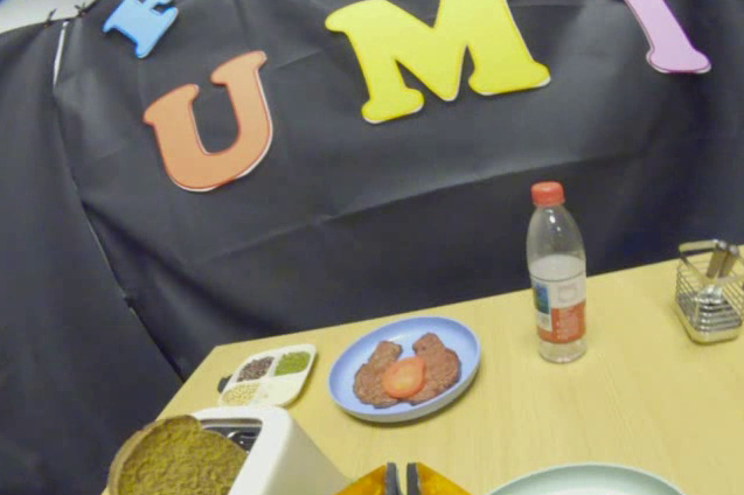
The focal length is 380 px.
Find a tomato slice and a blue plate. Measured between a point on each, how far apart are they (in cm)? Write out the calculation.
Tomato slice: pixel (402, 381), depth ≈ 46.0 cm
Blue plate: pixel (402, 330), depth ≈ 59.3 cm
Gap in the image plane ≈ 6.1 cm
Depth gap = 59.3 − 46.0 = 13.3 cm
Distance = √(gap in the image plane² + depth gap²) = √(6.1² + 13.3²) = 14.6 cm
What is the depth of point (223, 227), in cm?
72.4
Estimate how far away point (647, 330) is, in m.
0.44
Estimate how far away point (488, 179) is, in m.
0.65
